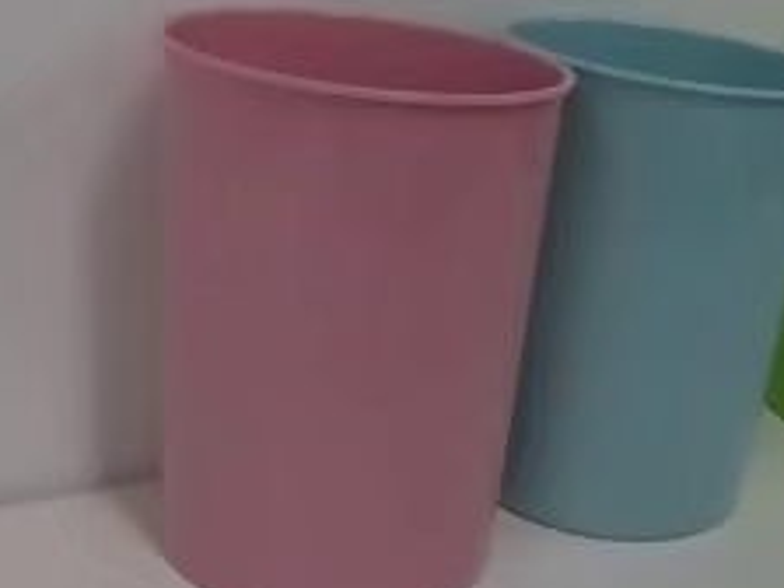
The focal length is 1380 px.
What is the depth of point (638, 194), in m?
0.57
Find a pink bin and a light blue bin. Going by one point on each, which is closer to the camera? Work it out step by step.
Pink bin: at (348, 260), depth ~ 47.8 cm
Light blue bin: at (677, 215), depth ~ 57.2 cm
Comparison: 47.8 < 57.2
Closer to the camera: pink bin
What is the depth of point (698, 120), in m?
0.55
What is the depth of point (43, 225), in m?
0.56
